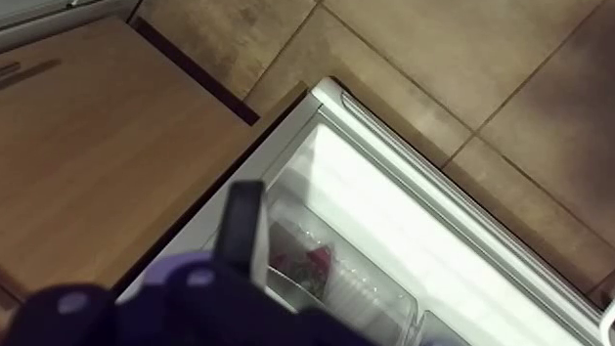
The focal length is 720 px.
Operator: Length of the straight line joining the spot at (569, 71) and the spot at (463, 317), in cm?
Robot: 44.0
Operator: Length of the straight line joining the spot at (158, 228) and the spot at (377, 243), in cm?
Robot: 52.4
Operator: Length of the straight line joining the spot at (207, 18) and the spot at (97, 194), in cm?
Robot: 51.5
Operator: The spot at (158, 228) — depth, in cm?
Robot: 75.9
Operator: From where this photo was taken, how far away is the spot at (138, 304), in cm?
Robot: 11.8
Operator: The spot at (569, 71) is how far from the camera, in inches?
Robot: 44.8
